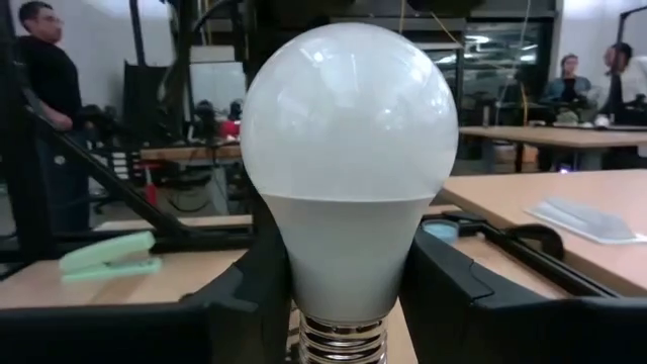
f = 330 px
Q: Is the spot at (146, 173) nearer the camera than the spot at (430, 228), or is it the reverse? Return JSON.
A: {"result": "spot at (430, 228)"}
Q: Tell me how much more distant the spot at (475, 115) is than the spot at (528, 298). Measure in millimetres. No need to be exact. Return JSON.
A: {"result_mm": 3540}
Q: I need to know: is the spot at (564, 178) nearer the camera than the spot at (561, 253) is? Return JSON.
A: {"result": false}
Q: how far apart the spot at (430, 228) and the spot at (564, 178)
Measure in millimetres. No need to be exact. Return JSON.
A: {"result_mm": 678}
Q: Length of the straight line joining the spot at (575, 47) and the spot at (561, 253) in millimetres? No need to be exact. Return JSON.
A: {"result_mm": 4525}
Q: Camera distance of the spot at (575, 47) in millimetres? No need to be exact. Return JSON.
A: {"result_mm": 3758}
